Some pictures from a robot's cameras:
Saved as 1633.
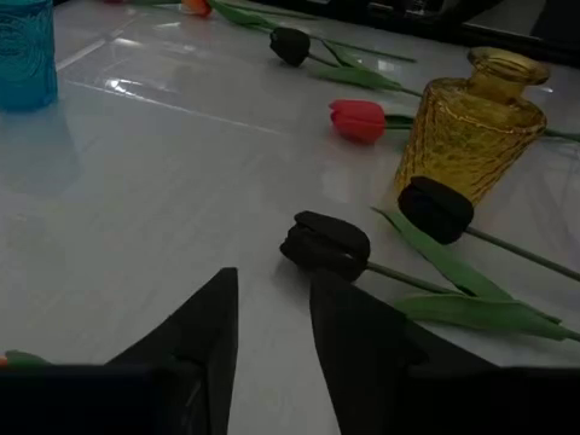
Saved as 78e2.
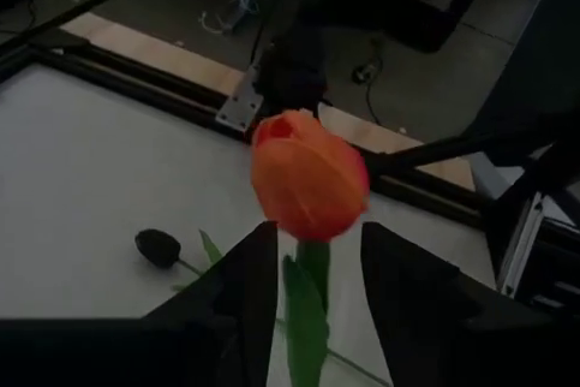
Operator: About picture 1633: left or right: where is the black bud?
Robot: Right
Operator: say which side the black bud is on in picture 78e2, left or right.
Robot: Left
